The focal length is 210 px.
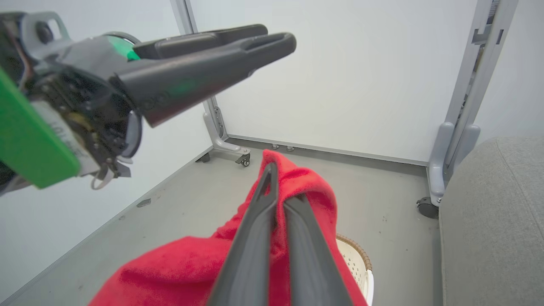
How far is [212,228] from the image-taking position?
0.718m

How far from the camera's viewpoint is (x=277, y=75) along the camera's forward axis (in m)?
0.829

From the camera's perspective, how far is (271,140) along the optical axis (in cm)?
101.8

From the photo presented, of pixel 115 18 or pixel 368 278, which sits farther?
pixel 115 18

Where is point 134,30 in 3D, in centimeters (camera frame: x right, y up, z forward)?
(-44.1, 39.5, 65.6)

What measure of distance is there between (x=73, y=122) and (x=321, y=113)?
0.807 m

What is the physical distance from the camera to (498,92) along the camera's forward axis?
54.0 centimetres

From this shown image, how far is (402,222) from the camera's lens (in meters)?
0.627

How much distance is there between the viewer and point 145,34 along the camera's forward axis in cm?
68.7

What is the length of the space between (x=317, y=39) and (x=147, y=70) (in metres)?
0.727

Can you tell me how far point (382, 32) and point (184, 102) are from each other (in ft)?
2.320

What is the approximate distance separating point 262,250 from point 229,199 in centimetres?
79.4

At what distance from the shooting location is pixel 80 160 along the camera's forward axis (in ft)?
0.297

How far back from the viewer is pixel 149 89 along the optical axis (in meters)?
0.093

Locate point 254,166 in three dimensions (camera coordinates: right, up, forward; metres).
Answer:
(-0.077, -0.068, 0.982)

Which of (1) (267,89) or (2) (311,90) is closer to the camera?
(2) (311,90)

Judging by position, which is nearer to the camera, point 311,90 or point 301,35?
point 301,35
